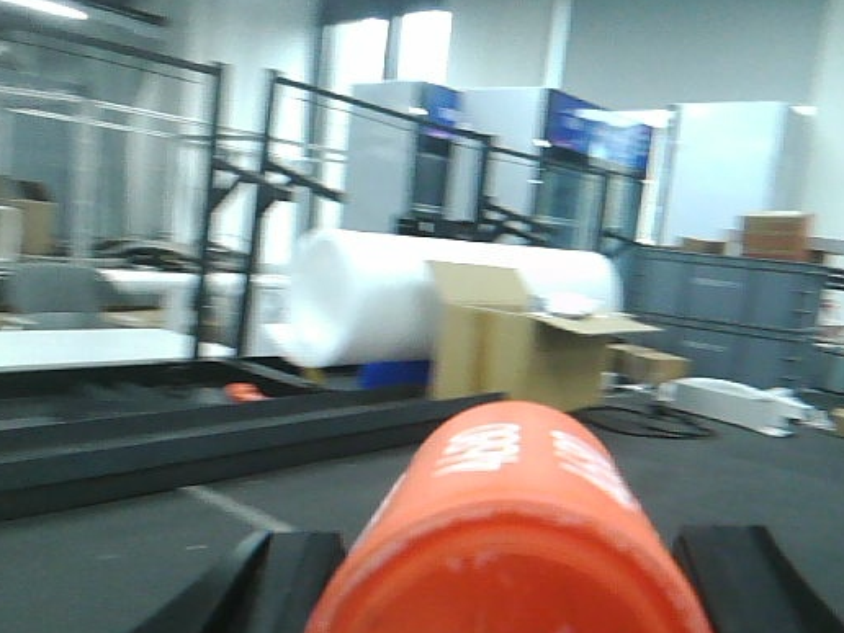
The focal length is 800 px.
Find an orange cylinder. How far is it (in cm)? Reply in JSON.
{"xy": [514, 599], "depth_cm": 9.0}
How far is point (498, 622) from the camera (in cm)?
9.1
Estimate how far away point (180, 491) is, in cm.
104.7
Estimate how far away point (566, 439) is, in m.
0.139
